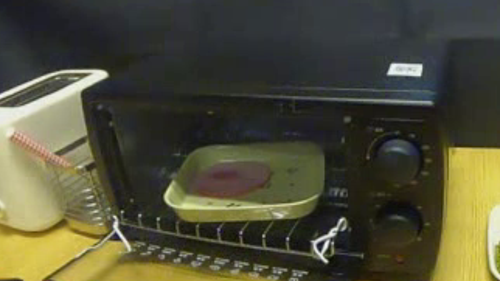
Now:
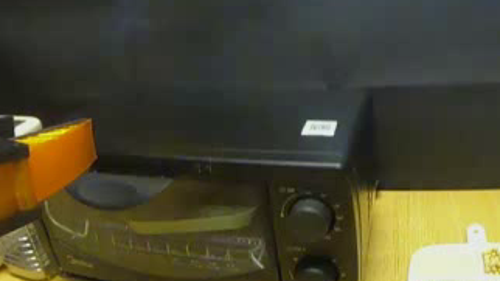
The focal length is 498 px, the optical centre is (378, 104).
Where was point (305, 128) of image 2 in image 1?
[390, 69]
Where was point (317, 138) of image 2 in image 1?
[404, 79]
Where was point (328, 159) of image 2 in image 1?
[418, 96]
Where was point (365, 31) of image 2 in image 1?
out of view
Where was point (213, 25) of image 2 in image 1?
out of view
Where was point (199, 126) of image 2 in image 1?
[278, 70]
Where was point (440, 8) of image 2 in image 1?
out of view
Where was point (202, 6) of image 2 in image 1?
out of view
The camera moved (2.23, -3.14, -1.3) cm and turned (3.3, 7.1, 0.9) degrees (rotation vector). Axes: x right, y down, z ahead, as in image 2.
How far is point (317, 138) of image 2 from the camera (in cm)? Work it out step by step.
In image 1: (404, 79)
Lens distortion: too large to triangulate
Estimated depth ≈ 41.4 cm
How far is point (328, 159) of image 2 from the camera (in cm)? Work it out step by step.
In image 1: (418, 96)
Lens distortion: too large to triangulate
Estimated depth ≈ 37.2 cm
